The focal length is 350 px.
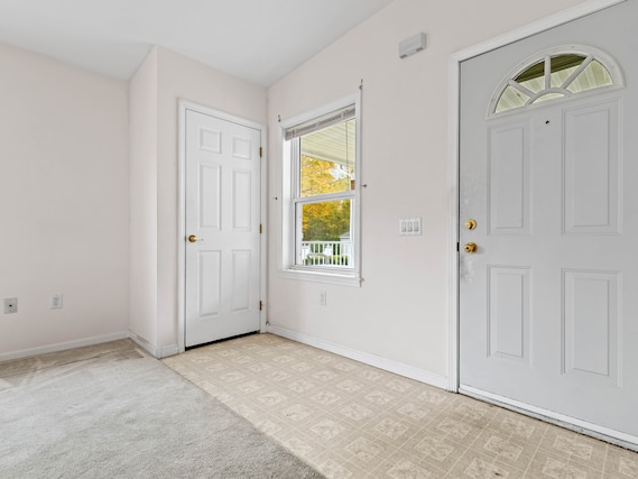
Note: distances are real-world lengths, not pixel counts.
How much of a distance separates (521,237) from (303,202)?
208 centimetres

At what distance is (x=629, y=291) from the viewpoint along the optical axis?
5.36ft

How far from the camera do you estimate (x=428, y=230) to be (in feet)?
7.77

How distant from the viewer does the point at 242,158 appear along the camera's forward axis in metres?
3.53

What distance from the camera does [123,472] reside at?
149 centimetres

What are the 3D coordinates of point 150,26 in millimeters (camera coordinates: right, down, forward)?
(-1311, -1665, 2732)

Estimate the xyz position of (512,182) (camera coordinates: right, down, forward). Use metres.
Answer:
(1.14, -0.33, 2.00)

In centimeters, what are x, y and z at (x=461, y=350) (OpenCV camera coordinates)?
(92, 71, 221)

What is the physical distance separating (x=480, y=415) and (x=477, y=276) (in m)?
0.79

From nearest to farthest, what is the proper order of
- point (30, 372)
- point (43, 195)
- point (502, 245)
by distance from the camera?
point (502, 245)
point (30, 372)
point (43, 195)

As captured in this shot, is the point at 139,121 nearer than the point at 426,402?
No

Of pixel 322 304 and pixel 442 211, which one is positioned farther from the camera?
pixel 322 304

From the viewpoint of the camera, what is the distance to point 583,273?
1.77 meters

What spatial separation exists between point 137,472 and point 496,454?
5.25 feet

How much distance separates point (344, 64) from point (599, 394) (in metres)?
2.85

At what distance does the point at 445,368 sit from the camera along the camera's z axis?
2274 millimetres

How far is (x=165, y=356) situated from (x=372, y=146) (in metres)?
2.46

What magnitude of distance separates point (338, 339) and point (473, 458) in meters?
1.54

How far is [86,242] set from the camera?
11.0 ft

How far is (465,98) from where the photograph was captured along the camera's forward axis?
7.18 ft

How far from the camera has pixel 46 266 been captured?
312 centimetres

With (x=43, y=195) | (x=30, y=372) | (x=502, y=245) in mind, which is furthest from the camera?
(x=43, y=195)

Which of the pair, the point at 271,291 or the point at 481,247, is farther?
the point at 271,291
